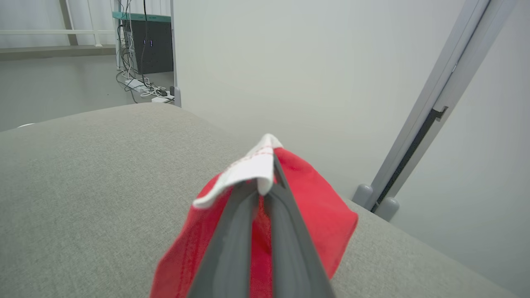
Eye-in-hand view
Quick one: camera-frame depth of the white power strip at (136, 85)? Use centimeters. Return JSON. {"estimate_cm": 155.4}
